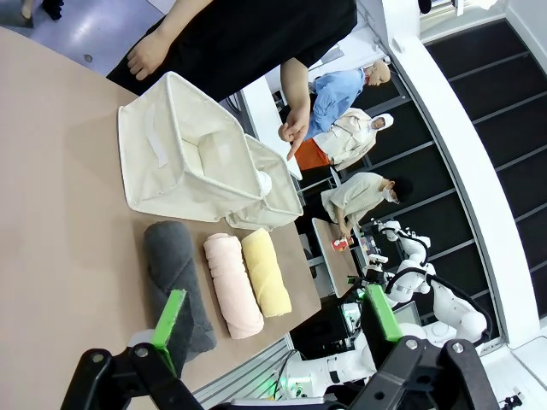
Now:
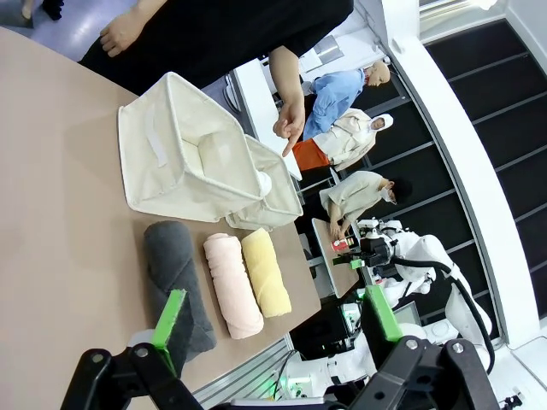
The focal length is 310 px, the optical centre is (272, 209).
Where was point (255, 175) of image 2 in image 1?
[256, 175]
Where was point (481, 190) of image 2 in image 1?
[481, 190]
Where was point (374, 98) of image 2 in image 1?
[375, 98]
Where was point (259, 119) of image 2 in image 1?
[259, 118]
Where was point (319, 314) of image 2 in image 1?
[319, 314]
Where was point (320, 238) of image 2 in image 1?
[320, 238]
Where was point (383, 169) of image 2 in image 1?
[383, 169]
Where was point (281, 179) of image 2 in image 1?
[281, 179]
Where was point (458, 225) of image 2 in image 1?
[458, 225]
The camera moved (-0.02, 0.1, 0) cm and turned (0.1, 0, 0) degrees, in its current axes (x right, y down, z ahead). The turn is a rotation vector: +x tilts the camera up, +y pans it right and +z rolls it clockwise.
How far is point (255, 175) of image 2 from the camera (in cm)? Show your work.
Match in image 1: (256, 175)
Lens distortion: small
Without the rotation = (256, 175) rotated by (-0.1, 0, 0) degrees = (256, 176)
Disparity in x = 256 − 255 = 1 px, too small to triangulate
Depth by eye ≈ 70.3 cm
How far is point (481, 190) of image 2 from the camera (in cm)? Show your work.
Match in image 1: (481, 190)
Lens distortion: too large to triangulate
Depth by eye ≈ 331.9 cm
